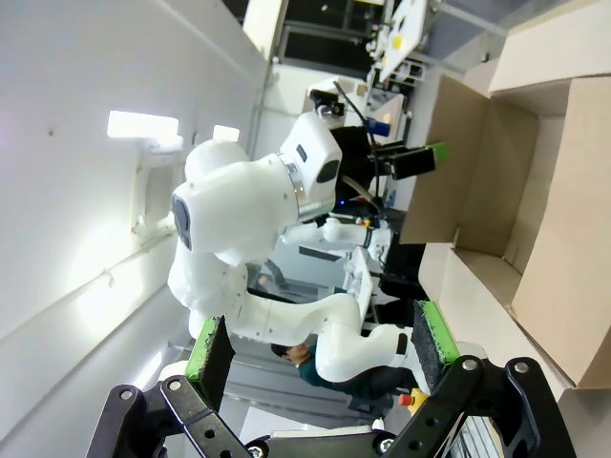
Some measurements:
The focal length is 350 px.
Q: From the camera, how far is the box at (536, 192)? Report lengths in feet.
A: approximately 1.5 feet
Q: From the camera, how far is pixel (145, 201)? Report lengths in feet.
A: approximately 9.4 feet
Q: From the camera, how far is pixel (465, 232)? Report lengths in feet.
A: approximately 1.7 feet
Q: From the camera, how far is pixel (328, 402)? Report lengths in feet.
A: approximately 11.2 feet
Q: From the camera, how far is pixel (300, 27)? Report lengths in feet.
A: approximately 17.8 feet
Q: From the camera, how far is pixel (499, 147)? Report lengths in feet.
A: approximately 1.5 feet
Q: What's the range from the camera to pixel (142, 370)? Report lengths in feet.
A: approximately 10.8 feet
Q: The box at (536, 192) and pixel (300, 27): distance? Report lengths in feet.
A: approximately 20.4 feet
